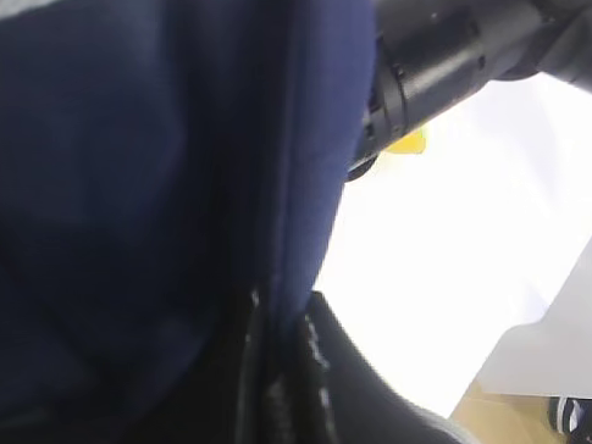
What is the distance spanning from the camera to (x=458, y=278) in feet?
1.516

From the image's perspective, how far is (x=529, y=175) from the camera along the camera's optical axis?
578 millimetres

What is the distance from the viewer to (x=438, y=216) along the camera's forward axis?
1.512 ft

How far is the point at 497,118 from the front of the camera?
55.6 cm

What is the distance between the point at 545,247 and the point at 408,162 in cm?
20.0

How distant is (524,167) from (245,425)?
0.549 meters

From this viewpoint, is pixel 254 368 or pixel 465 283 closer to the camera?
pixel 254 368

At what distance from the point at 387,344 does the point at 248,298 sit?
0.296 m

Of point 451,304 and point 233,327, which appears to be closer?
point 233,327

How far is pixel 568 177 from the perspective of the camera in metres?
0.639

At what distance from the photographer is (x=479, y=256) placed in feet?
1.602

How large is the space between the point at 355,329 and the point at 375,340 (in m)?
0.019

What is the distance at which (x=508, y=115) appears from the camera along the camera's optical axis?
1.881ft

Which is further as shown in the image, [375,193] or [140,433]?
[375,193]

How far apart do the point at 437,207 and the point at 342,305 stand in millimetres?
136

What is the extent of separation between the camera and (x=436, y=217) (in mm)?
459

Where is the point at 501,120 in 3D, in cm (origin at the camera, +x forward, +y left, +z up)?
(56.1, -18.9, 9.5)

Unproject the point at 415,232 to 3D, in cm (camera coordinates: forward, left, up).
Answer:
(43.7, -8.5, -0.7)

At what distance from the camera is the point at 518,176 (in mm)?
562

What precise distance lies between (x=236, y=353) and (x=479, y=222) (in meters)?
0.436

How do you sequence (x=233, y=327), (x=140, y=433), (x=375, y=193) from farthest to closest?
(x=375, y=193) → (x=233, y=327) → (x=140, y=433)

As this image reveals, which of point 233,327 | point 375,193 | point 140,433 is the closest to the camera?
point 140,433

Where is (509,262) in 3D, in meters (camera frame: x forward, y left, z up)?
(0.519, -0.178, -0.033)
